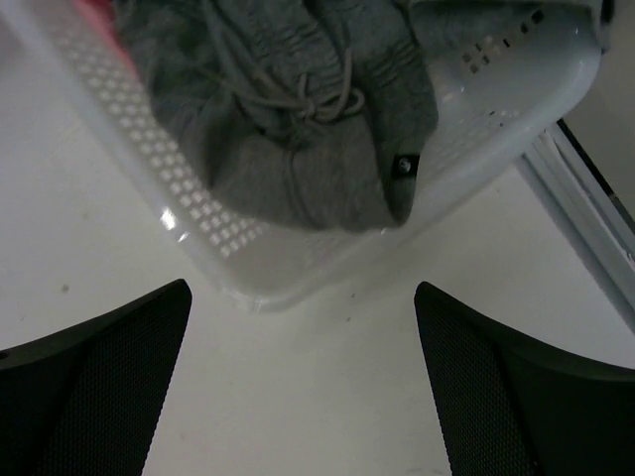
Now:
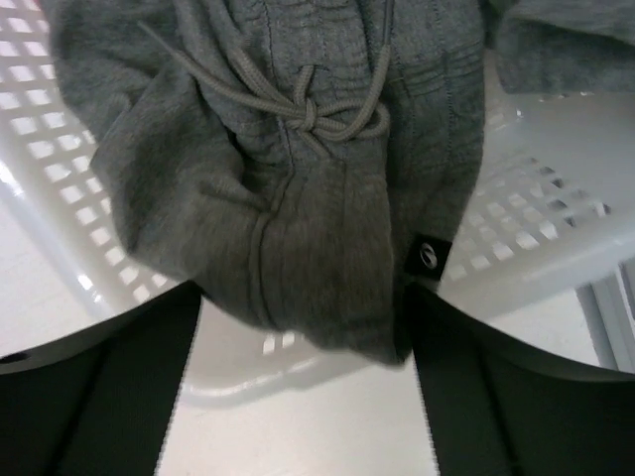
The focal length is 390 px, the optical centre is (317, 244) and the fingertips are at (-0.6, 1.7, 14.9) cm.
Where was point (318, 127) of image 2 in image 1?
[318, 113]
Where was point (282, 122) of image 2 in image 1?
[293, 115]
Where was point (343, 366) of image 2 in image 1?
[364, 256]
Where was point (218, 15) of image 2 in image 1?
[244, 56]
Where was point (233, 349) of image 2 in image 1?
[285, 266]
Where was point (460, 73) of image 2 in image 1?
[405, 62]
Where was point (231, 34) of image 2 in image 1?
[253, 66]
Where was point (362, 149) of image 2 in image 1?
[350, 121]
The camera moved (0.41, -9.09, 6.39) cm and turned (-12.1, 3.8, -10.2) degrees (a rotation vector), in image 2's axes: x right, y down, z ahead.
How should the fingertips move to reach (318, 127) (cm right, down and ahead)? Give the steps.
Match in image 1: (318, 113)
Lens distortion: small
With the camera's turn undone = (318, 113) rotated by (12.1, -3.8, 10.2) degrees = (324, 13)
Shift in y = 13 − 127 = -114 px
Pixels from centre = 13 − 244 = -231 px
Depth = (focal length × move down − pixels from centre × move ahead) / shift = (390 × (-9.09) − (-231) × 6.39) / (-114) = (-3545.1 − (-1476.09)) / (-114) = -2069.01 / (-114) = 18.1 cm
Right of the camera = (x − centre x) × depth / focal length = (318 − 317) × 18.1 / 390 = 0.0 cm
Down from the camera = (y − centre y) × depth / focal length = (127 − 244) × 18.1 / 390 = -5.4 cm
Offset = (right, down, depth) − fingertips = (0.0, -5.4, 18.1) − (-0.6, 1.7, 14.9) = (0.6, -7.1, 3.2) cm
Between the fingers? no
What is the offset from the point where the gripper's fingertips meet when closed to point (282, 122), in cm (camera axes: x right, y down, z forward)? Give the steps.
Match in image 1: (293, 115)
Lens distortion: small
With the camera's turn undone = (293, 115) rotated by (12.1, -3.8, 10.2) degrees = (297, 10)
Shift in y = 10 − 122 = -112 px
Pixels from centre = 10 − 244 = -234 px
Depth = (focal length × move down − pixels from centre × move ahead) / shift = (390 × (-9.09) − (-234) × 6.39) / (-112) = (-3545.1 − (-1495.26)) / (-112) = -2049.84 / (-112) = 18.3 cm
Right of the camera = (x − centre x) × depth / focal length = (282 − 317) × 18.3 / 390 = -1.6 cm
Down from the camera = (y − centre y) × depth / focal length = (122 − 244) × 18.3 / 390 = -5.7 cm
Offset = (right, down, depth) − fingertips = (-1.6, -5.7, 18.3) − (-0.6, 1.7, 14.9) = (-1.0, -7.4, 3.4) cm
Between the fingers? no
